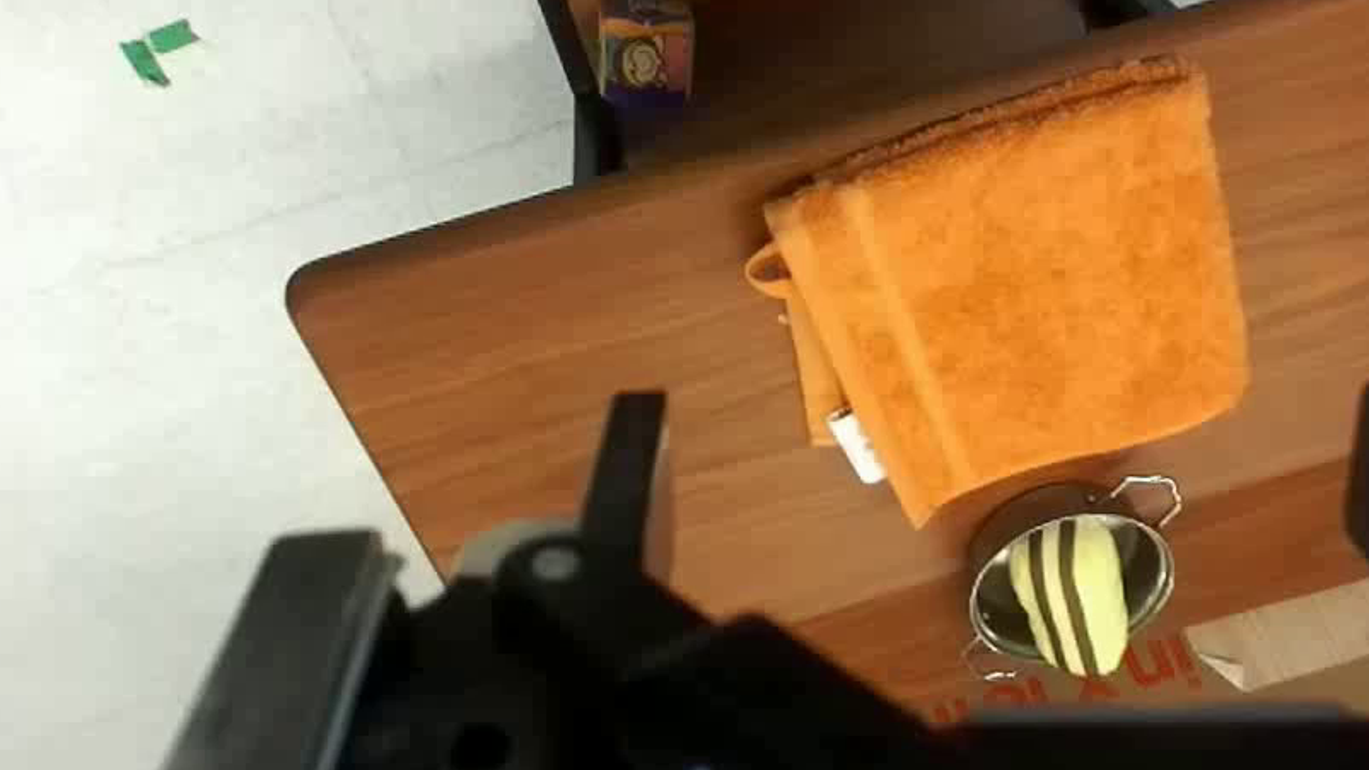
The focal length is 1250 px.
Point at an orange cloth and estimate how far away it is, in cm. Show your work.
Location: (1040, 301)
Edges: (800, 370), (1228, 215)
Apparent span = sqrt((1228 - 800)^2 + (370 - 215)^2) = 455 px
Physical span ≈ 19.4 cm
Distance = focal length * physical span / apparent span = 1250 * 19.4 / 455 = 53.3 cm
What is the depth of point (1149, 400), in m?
0.574
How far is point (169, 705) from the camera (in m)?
1.755
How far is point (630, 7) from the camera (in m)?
1.146
